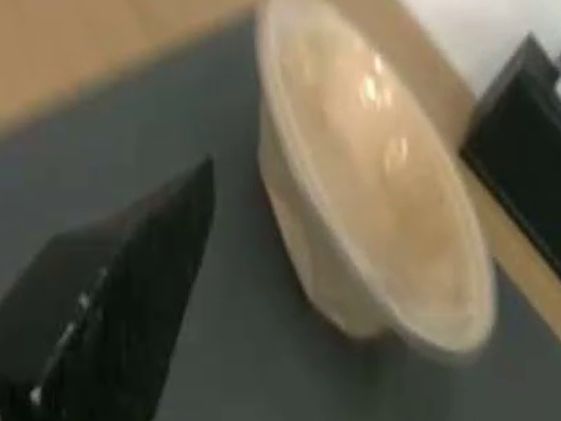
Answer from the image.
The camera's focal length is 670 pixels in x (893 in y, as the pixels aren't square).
Estimate the true distance between pixel (381, 202) and the bowl at pixel (373, 171).
1: 21 mm
2: 39 mm

1

Is pixel (274, 399) set back farther from the camera than pixel (376, 262)?
1: Yes
2: No

2

Which is closer: the bowl at pixel (373, 171), pixel (6, 80)?
1: the bowl at pixel (373, 171)
2: pixel (6, 80)

2

